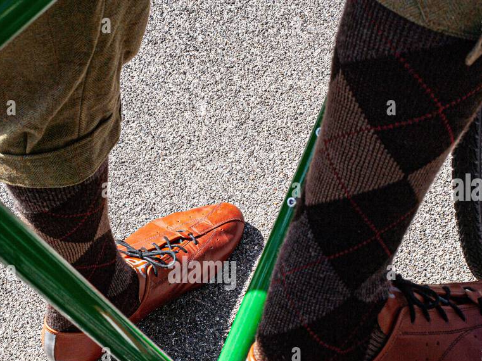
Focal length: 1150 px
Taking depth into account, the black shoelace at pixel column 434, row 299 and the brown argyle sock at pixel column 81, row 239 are 0.37 meters apart.
